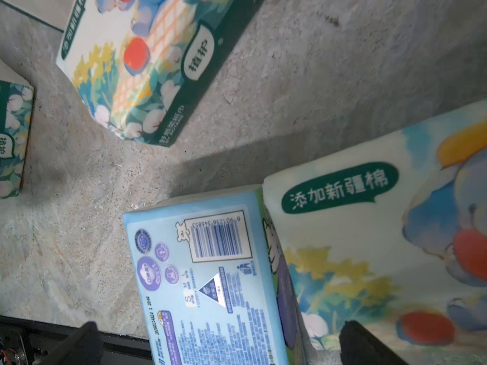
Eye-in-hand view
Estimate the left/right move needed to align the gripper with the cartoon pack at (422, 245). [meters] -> 0.082 m to the right
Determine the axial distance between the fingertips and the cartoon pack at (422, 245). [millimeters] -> about 16 mm
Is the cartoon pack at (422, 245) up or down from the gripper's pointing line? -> up
